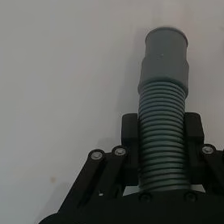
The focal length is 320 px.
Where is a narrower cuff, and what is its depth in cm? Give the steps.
Pixel: (166, 57)
Endpoints: (142, 60), (186, 60)
Span in the image = 186 - 142 = 44 px
Real span ≈ 2.2 cm
Distance from the camera = focal length × real span / span in the image = 320 × 2.2 / 44 = 16.0 cm
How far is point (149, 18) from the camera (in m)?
0.187
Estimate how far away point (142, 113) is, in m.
0.149
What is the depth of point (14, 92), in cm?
15.2
